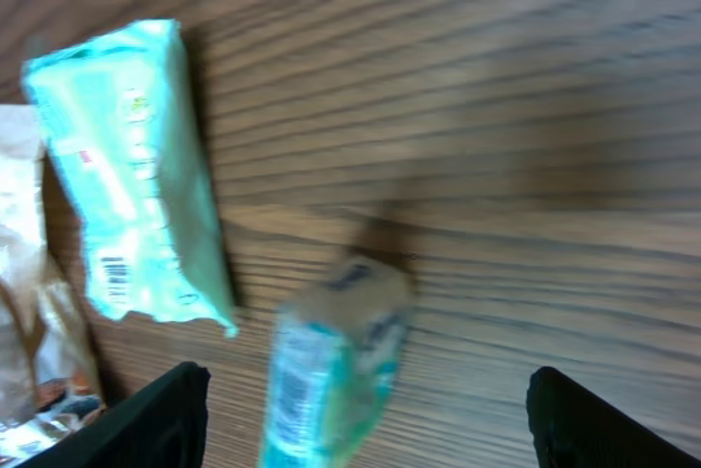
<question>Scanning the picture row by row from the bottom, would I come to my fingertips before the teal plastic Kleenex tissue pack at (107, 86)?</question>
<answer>Yes</answer>
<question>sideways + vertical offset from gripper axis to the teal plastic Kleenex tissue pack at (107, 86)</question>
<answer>Left 100 mm, then up 56 mm</answer>
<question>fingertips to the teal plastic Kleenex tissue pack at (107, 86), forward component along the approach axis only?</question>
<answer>87 mm</answer>
